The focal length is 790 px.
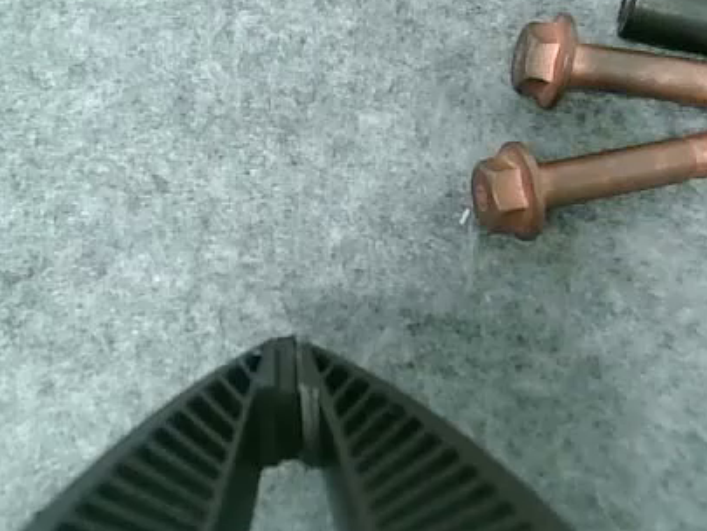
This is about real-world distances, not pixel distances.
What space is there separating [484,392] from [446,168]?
0.049 metres

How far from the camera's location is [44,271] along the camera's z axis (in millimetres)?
168

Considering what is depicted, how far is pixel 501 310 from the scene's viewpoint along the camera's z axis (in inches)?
6.54

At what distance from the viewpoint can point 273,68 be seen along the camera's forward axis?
182mm

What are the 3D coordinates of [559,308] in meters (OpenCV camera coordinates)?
(0.043, 0.009, 0.166)

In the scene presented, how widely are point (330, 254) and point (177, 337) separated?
0.037 m

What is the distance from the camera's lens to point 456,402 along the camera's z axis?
0.161 meters

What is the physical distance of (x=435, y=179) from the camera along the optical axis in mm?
174

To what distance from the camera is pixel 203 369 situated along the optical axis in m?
0.162

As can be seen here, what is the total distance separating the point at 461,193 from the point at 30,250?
0.094 metres

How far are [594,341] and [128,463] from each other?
0.335ft

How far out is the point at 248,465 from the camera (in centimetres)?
10.8

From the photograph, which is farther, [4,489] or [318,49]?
[318,49]

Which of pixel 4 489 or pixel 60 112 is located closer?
pixel 4 489

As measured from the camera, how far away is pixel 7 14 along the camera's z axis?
7.30 inches

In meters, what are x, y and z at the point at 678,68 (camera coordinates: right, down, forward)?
(0.070, -0.042, 0.169)

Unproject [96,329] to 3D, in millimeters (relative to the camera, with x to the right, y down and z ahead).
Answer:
(-53, 13, 165)

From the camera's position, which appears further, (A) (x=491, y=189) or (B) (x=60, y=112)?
(B) (x=60, y=112)

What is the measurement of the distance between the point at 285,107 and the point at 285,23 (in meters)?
0.022

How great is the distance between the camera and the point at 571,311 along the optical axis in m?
0.166
